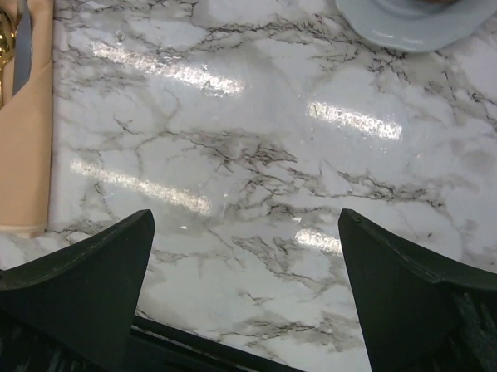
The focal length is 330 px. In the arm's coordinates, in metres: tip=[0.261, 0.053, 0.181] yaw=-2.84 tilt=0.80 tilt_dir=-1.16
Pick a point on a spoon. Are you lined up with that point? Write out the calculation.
Spoon: pixel (3, 50)
Where the gripper would land if lowered straight down: (271, 181)
Offset right in the image ≈ -0.256 m
Offset up in the image ≈ 0.128 m
Image right, in the arm's axes = (cos(yaw), sin(yaw)) = (cos(-2.84), sin(-2.84)) = (-0.955, -0.297)
Image up, in the arm's axes = (-sin(yaw), cos(yaw)) = (0.297, -0.955)
Move = offset right × image right + offset up × image up = -0.256 × (-0.955, -0.297) + 0.128 × (0.297, -0.955) = (0.282, -0.046) m
New position = tip + move = (0.261, 0.053) + (0.282, -0.046) = (0.543, 0.007) m
Length of the move = √(0.282² + (-0.046)²) = 0.286 m
Lined up (within 0.02 m)? 0.286 ≥ 0.02, so no
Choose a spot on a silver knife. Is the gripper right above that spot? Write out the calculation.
Silver knife: pixel (24, 31)
Where the gripper would land if lowered straight down: (271, 181)
Offset right in the image ≈ -0.231 m
Offset up in the image ≈ 0.143 m
Image right, in the arm's axes = (cos(yaw), sin(yaw)) = (cos(-2.84), sin(-2.84)) = (-0.955, -0.297)
Image up, in the arm's axes = (-sin(yaw), cos(yaw)) = (0.297, -0.955)
Move = offset right × image right + offset up × image up = -0.231 × (-0.955, -0.297) + 0.143 × (0.297, -0.955) = (0.263, -0.068) m
New position = tip + move = (0.261, 0.053) + (0.263, -0.068) = (0.524, -0.015) m
Length of the move = √(0.263² + (-0.068)²) = 0.272 m
Lined up (within 0.02 m)? 0.272 ≥ 0.02, so no
